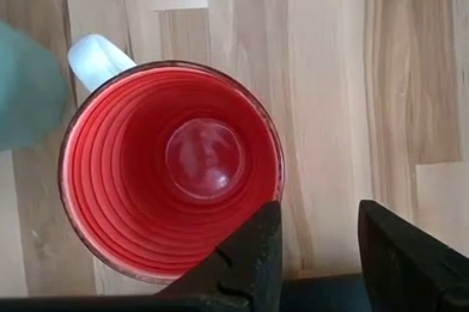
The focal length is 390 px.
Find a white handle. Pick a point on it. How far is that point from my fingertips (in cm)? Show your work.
Where the fingertips would meet: at (325, 219), depth ≈ 10.9 cm
White handle: at (98, 59), depth ≈ 16.2 cm
Forward = object depth - fingertip depth = 16.2 - 10.9 = 5.3 cm
Right of the fingertips ≈ -9.0 cm
Down from the fingertips ≈ -5.8 cm
Straight-line distance = sqrt(forward^2 + right^2 + down^2) = sqrt(5.3^2 + (-9.0)^2 + (-5.8)^2) = 11.9 cm
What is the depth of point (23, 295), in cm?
24.8
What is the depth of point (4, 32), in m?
0.185
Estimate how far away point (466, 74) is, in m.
0.264
